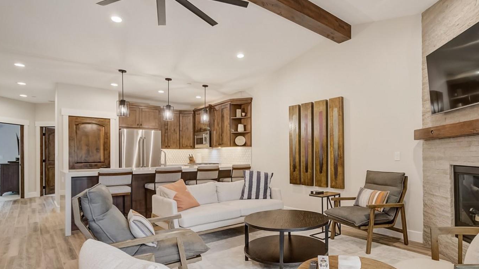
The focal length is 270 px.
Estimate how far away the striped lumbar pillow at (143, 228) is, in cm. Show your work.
Edges: (130, 209), (156, 246)
Real size ≈ 36.4 cm
Apparent size = √((156 − 130)² + (246 − 209)²) = 45 px
Depth = focal length × real size ÷ apparent size = 270 × 36.4 ÷ 45 = 218.4 cm
